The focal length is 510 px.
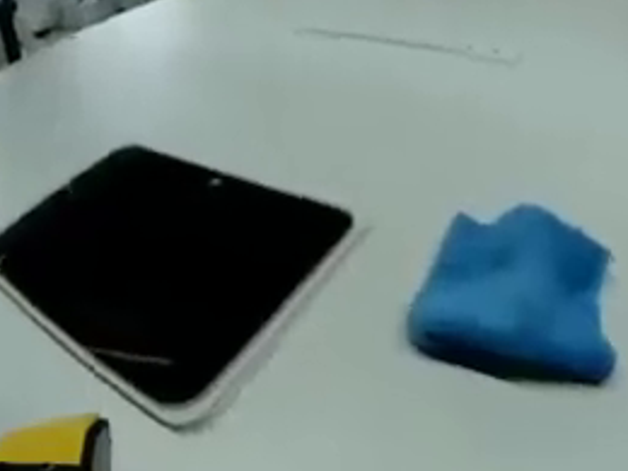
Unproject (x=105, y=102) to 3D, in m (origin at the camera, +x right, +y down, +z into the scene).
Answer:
(-0.230, -0.139, 0.507)

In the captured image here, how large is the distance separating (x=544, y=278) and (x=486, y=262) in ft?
0.112

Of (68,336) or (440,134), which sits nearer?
(68,336)

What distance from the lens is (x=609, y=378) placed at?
195 mm

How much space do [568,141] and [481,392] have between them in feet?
0.804

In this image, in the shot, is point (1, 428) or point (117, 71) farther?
point (117, 71)

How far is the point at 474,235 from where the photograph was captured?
263 mm

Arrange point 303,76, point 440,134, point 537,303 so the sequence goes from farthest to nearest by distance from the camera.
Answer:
point 303,76 → point 440,134 → point 537,303

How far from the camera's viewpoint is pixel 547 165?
0.333 meters

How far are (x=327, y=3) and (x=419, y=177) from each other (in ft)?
1.754

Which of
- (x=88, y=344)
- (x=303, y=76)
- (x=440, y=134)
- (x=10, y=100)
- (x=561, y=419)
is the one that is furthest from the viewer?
(x=10, y=100)

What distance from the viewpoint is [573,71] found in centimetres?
46.8

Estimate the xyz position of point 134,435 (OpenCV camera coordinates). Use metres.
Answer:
(-0.080, 0.088, 0.202)

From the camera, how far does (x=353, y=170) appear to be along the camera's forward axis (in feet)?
1.147

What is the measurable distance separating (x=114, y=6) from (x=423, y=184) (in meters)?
5.021

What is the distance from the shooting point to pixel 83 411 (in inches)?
8.37

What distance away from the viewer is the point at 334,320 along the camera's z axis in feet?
0.807

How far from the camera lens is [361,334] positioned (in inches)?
9.33

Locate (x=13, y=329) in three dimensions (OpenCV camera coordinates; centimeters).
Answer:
(-17.5, 5.6, 25.5)

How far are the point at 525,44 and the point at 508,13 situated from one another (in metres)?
0.154

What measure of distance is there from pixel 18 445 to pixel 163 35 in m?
0.718

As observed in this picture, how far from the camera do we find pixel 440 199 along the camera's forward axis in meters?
0.313

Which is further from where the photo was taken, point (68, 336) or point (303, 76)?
point (303, 76)
